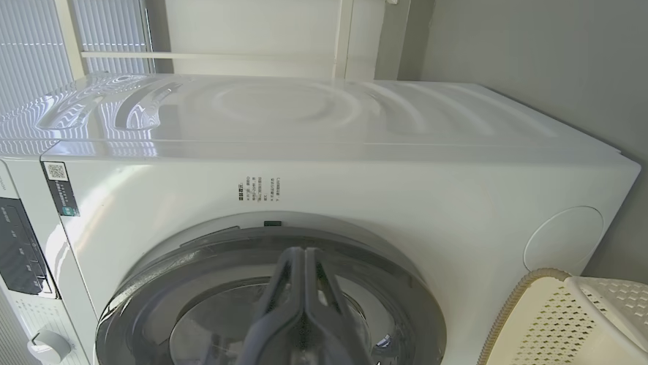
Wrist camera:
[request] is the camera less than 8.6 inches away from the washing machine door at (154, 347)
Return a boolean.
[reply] false
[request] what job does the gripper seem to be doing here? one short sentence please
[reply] it looks like it's working at the front of a washing machine, maybe to do laundry.
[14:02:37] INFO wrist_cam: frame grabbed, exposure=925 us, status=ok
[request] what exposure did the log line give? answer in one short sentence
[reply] the exposure was 925 us.
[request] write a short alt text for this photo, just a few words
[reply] gripper in front of a white washing machine, seen sideways
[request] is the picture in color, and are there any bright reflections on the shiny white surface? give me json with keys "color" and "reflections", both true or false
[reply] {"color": true, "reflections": true}
